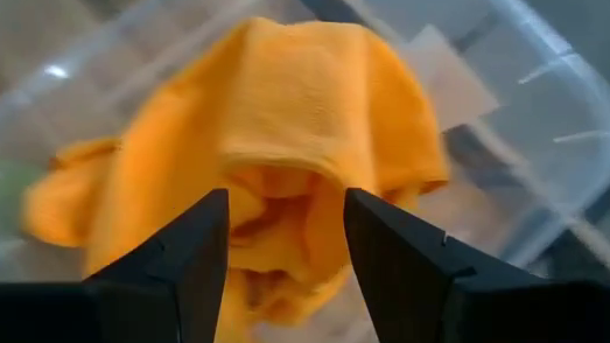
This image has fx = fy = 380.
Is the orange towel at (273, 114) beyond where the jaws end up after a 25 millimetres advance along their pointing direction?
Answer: Yes
